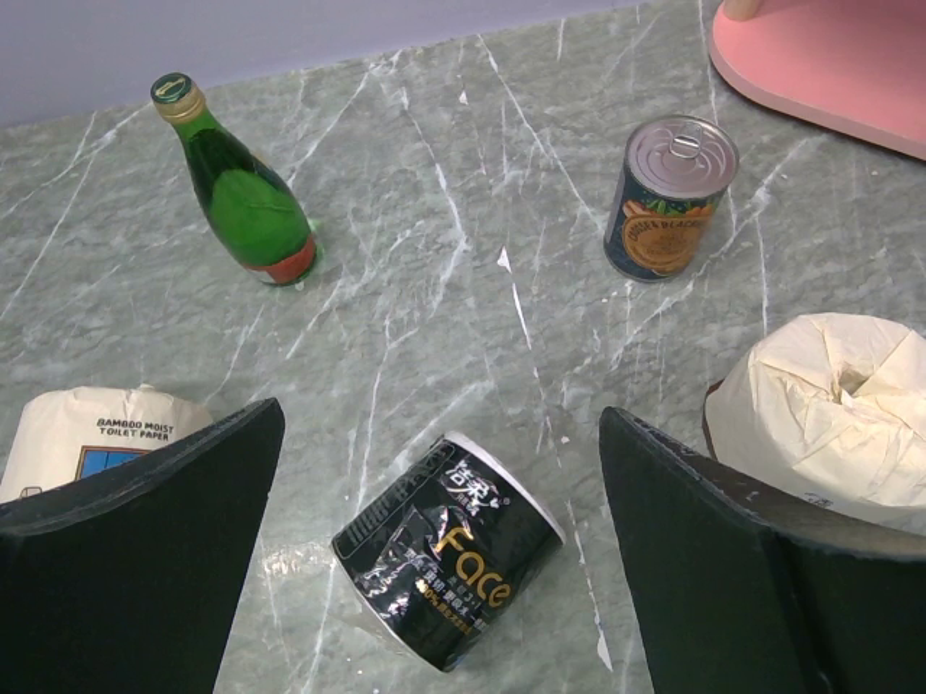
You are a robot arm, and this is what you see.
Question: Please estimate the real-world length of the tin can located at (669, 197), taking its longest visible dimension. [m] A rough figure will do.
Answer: 0.12 meters.

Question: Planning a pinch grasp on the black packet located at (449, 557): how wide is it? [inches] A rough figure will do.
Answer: 4 inches.

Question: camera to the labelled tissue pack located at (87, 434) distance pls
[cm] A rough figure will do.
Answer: 33 centimeters.

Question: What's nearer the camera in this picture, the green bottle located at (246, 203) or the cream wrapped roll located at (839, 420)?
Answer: The cream wrapped roll.

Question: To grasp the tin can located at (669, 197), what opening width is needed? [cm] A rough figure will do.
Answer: 7 centimeters.

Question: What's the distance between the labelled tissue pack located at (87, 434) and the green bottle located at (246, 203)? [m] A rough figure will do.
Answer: 0.18 meters.

